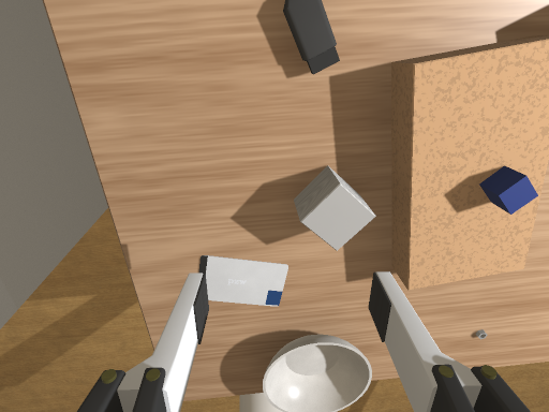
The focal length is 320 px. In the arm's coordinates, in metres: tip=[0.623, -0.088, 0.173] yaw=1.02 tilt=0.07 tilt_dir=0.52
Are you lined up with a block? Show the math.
Block: pixel (332, 208)
Spot straight below the gripper: (273, 197)
Offset right in the picture ≈ 0.042 m
Offset up in the picture ≈ 0.007 m (as if seen from straight overhead; perspective puts the point's pixel below the landing spot)
Picture right, in the arm's axes = (cos(yaw), sin(yaw)) = (cos(1.02), sin(1.02)) = (0.523, 0.852)
Picture up, in the arm's axes = (-sin(yaw), cos(yaw)) = (-0.852, 0.523)
Move = offset right * picture right + offset up * picture up = 0.042 * (0.523, 0.852) + 0.007 * (-0.852, 0.523) = (0.016, 0.039) m
New position = tip + move = (0.623, -0.088) + (0.016, 0.039) = (0.639, -0.049) m
Length of the move = sqrt(0.016^2 + 0.039^2) = 0.042 m
Lined up (within 0.02 m)? 0.042 >= 0.02, so no
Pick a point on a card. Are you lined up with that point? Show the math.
Card: pixel (243, 280)
Spot straight below the gripper: (273, 197)
Offset right in the picture ≈ -0.029 m
Offset up in the picture ≈ -0.090 m
Picture right, in the arm's axes = (cos(yaw), sin(yaw)) = (cos(1.02), sin(1.02)) = (0.523, 0.852)
Picture up, in the arm's axes = (-sin(yaw), cos(yaw)) = (-0.852, 0.523)
Move = offset right * picture right + offset up * picture up = -0.029 * (0.523, 0.852) + (-0.090) * (-0.852, 0.523) = (0.062, -0.072) m
New position = tip + move = (0.623, -0.088) + (0.062, -0.072) = (0.685, -0.160) m
Length of the move = sqrt(0.062^2 + (-0.072)^2) = 0.095 m
Lined up (within 0.02 m)? 0.095 >= 0.02, so no
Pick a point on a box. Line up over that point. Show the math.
Box: pixel (459, 150)
Spot straight below the gripper: (273, 197)
Offset right in the picture ≈ 0.135 m
Offset up in the picture ≈ 0.049 m
Picture right, in the arm's axes = (cos(yaw), sin(yaw)) = (cos(1.02), sin(1.02)) = (0.523, 0.852)
Picture up, in the arm's axes = (-sin(yaw), cos(yaw)) = (-0.852, 0.523)
Move = offset right * picture right + offset up * picture up = 0.135 * (0.523, 0.852) + 0.049 * (-0.852, 0.523) = (0.029, 0.141) m
New position = tip + move = (0.623, -0.088) + (0.029, 0.141) = (0.652, 0.053) m
Length of the move = sqrt(0.029^2 + 0.141^2) = 0.144 m
Lined up before moving (within 0.02 m)? 0.144 >= 0.02, so no
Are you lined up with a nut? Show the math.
Nut: pixel (481, 334)
Spot straight below the gripper: (273, 197)
Offset right in the picture ≈ 0.243 m
Offset up in the picture ≈ -0.181 m
Picture right, in the arm's axes = (cos(yaw), sin(yaw)) = (cos(1.02), sin(1.02)) = (0.523, 0.852)
Picture up, in the arm's axes = (-sin(yaw), cos(yaw)) = (-0.852, 0.523)
Move = offset right * picture right + offset up * picture up = 0.243 * (0.523, 0.852) + (-0.181) * (-0.852, 0.523) = (0.281, 0.112) m
New position = tip + move = (0.623, -0.088) + (0.281, 0.112) = (0.904, 0.024) m
Length of the move = sqrt(0.281^2 + 0.112^2) = 0.302 m
Lined up (within 0.02 m)? 0.302 >= 0.02, so no
